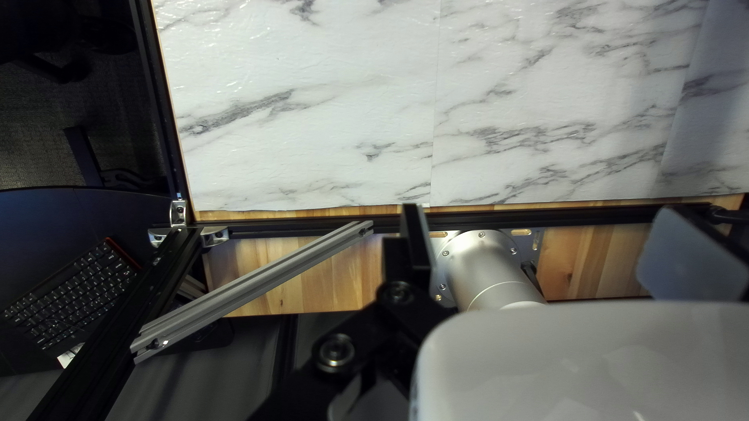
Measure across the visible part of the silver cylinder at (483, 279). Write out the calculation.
True span ≈ 9.1 cm
Edges: (453, 296), (517, 261)
Span in pixels = sqrt((517 - 453)^2 + (296 - 261)^2) = 73 px
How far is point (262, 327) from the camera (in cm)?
106.7
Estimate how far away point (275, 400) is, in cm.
8.5
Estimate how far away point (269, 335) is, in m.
1.05
